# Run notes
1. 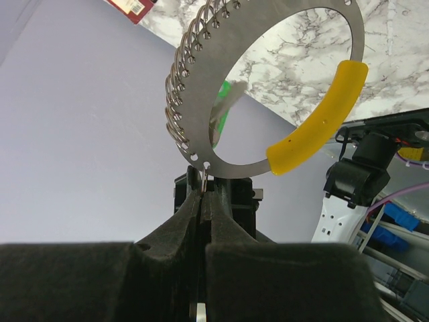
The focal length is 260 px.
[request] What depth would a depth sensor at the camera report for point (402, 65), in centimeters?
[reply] Approximately 32.0 cm.
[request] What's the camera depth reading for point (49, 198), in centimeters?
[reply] I'd estimate 67.8 cm.
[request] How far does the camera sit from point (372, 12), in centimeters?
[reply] Estimated at 27.6 cm.
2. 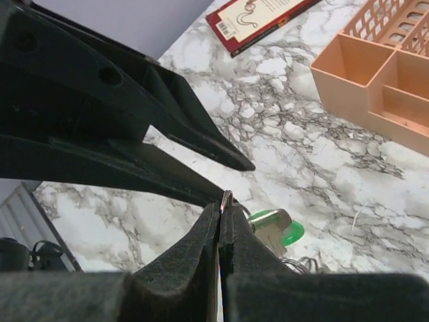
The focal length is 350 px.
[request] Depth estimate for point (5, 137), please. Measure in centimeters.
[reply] Its depth is about 14.6 cm.
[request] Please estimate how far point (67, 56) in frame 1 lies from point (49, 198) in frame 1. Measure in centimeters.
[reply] It's about 37.0 cm.
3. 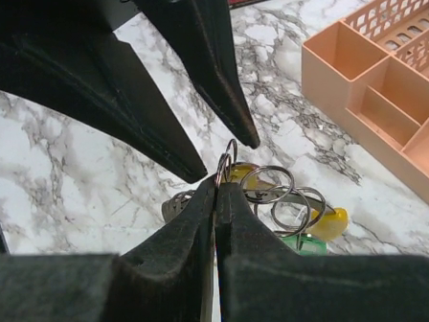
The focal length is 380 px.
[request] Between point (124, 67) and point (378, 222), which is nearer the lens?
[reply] Point (124, 67) sits closer.
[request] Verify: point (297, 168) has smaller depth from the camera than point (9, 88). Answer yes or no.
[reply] no
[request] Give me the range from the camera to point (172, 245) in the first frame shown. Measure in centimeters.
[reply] Depth: 7.4 cm.
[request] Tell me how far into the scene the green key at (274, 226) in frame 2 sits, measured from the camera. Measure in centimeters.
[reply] The camera is 17.6 cm from the green key at (274, 226) in frame 2.
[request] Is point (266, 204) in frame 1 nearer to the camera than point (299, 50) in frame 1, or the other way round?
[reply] That would be point (299, 50) in frame 1.
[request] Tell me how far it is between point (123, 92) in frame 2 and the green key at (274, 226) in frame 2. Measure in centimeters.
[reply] Straight line: 9.7 cm.
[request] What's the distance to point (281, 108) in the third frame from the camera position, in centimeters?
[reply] Point (281, 108) in the third frame sits about 50.5 cm away.
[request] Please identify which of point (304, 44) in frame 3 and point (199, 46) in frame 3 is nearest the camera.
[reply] Point (199, 46) in frame 3, it seems.
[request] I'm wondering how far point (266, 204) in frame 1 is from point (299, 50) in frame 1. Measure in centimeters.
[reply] It comes to 47.9 cm.
